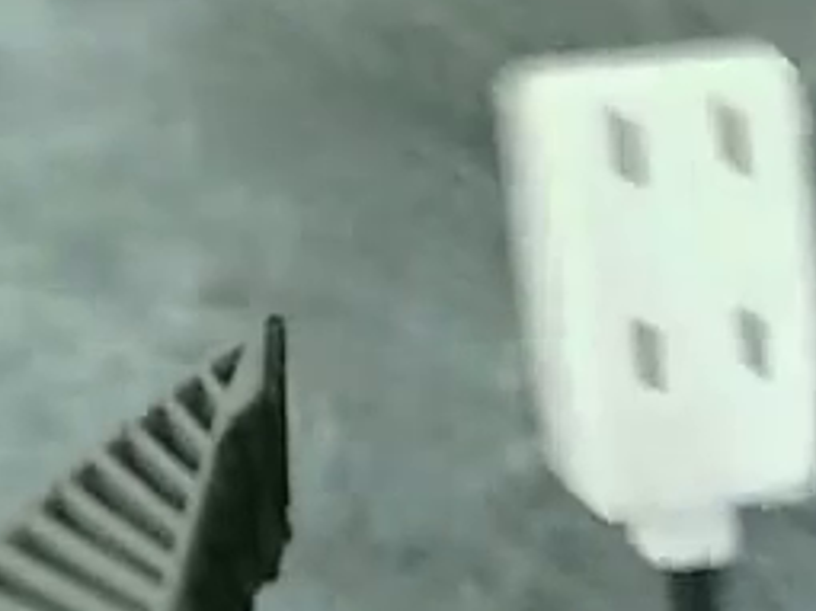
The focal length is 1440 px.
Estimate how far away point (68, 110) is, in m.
0.165
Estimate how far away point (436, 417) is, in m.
0.170
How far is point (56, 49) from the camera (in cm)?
16.4
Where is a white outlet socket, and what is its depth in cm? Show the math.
Location: (664, 279)
Edge pixels: (643, 50), (705, 564)
Apparent size = sqrt((705 - 643)^2 + (564 - 50)^2) = 518 px
Physical size ≈ 5.8 cm
Depth = focal length * physical size / apparent size = 1440 * 5.8 / 518 = 16.1 cm
